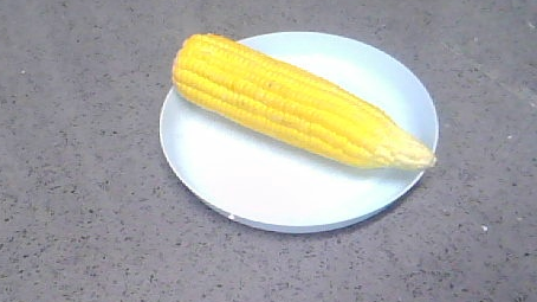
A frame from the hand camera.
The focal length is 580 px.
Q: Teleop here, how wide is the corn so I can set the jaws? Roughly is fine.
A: 5 centimetres.
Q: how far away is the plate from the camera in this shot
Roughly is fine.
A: 37 centimetres.
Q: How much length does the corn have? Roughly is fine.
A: 18 centimetres.
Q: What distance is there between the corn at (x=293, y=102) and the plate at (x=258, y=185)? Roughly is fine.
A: 6 centimetres.
